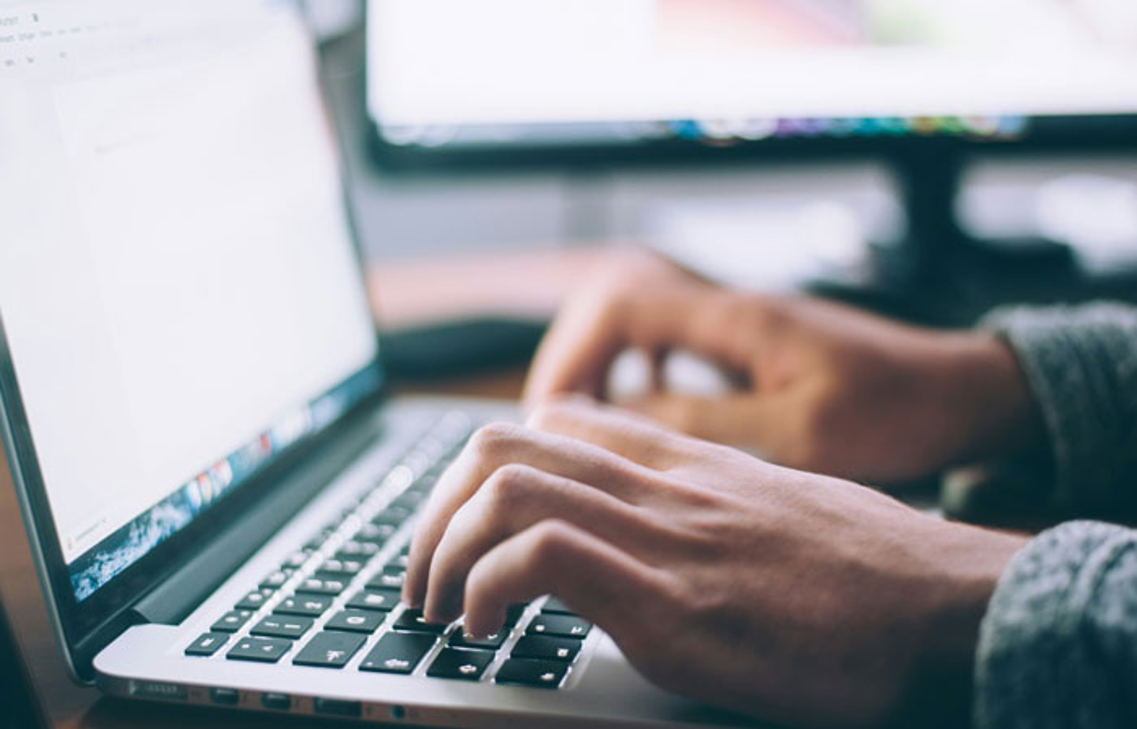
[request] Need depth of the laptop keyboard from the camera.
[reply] 19.1 in
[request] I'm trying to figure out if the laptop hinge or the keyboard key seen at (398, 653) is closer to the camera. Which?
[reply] the keyboard key
